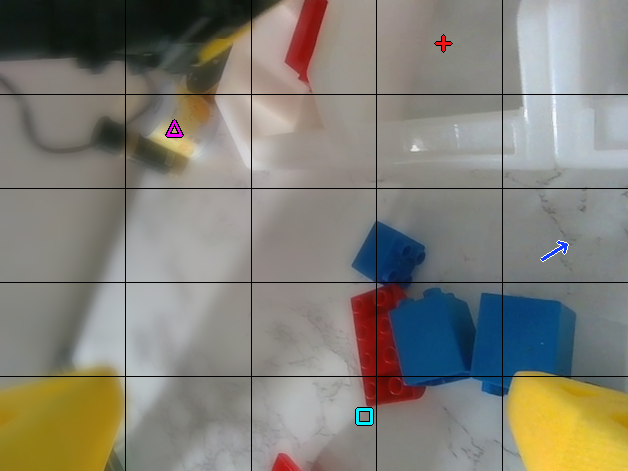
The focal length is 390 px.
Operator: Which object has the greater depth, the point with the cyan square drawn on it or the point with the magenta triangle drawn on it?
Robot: The point with the magenta triangle drawn on it.
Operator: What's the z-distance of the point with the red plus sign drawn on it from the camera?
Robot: 272 millimetres.
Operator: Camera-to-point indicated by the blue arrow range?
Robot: 188 millimetres.
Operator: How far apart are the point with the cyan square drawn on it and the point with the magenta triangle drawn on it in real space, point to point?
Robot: 367 millimetres.
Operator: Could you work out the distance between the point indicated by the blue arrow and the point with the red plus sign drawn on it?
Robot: 164 millimetres.
